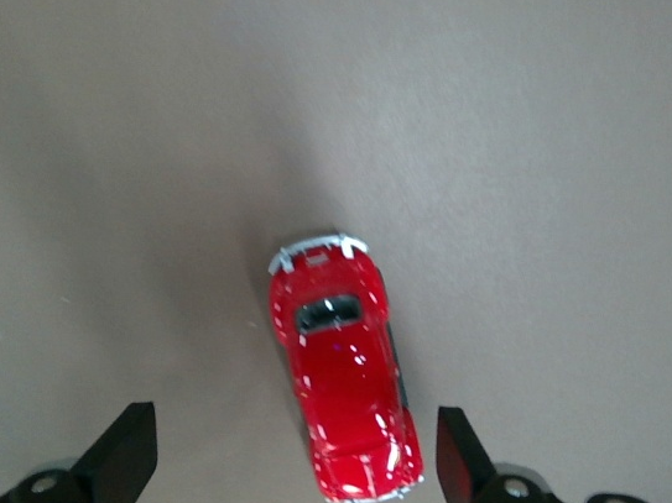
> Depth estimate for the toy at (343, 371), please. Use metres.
0.18 metres.
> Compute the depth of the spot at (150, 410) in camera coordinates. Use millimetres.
147 millimetres.
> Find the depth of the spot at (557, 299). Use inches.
8 inches.
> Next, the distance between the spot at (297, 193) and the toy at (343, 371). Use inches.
3 inches.
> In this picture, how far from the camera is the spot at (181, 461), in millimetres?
214 millimetres.
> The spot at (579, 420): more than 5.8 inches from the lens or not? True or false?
True.
